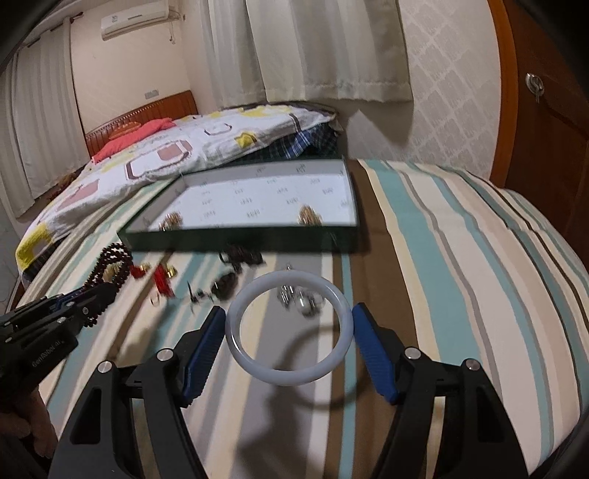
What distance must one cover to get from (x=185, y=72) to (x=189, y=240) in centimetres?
300.1

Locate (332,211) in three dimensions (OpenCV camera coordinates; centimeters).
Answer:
(5.9, -5.4, 29.2)

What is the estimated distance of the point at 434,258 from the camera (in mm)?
204

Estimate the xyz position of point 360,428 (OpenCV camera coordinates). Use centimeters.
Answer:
(4.7, 11.2, 10.6)

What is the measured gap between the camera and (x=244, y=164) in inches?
15.71

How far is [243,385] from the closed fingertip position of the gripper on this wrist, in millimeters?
68

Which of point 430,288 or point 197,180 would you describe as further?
point 197,180

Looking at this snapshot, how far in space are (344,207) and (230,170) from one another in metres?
0.239

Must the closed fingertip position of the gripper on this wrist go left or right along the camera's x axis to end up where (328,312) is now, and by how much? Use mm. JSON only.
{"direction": "right", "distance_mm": 33}

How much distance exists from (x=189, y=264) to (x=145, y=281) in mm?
63

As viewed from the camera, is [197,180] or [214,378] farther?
[197,180]

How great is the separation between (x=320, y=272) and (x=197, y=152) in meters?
0.718

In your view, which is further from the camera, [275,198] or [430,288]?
[275,198]

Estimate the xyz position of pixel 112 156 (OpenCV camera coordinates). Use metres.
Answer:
(-1.519, -0.834, 1.382)

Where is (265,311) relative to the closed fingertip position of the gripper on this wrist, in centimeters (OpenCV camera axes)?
(-2.0, 1.4, 6.0)

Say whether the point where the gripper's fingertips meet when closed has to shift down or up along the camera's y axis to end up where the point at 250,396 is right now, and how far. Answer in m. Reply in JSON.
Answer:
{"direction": "down", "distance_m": 0.064}

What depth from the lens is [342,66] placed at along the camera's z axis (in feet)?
2.234

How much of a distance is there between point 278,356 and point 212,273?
11.8 cm

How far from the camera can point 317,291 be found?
0.132 meters

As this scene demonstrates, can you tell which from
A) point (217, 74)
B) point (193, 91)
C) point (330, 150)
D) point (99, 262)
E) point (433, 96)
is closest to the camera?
point (99, 262)

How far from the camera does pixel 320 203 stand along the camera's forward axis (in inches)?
12.32

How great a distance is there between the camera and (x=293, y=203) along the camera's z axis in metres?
0.322

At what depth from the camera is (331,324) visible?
171mm

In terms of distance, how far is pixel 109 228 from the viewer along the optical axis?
36.8 cm

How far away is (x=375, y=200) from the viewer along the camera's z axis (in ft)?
0.984

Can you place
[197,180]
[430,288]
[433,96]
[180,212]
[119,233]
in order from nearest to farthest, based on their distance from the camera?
[430,288] → [119,233] → [180,212] → [197,180] → [433,96]

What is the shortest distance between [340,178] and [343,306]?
302 millimetres
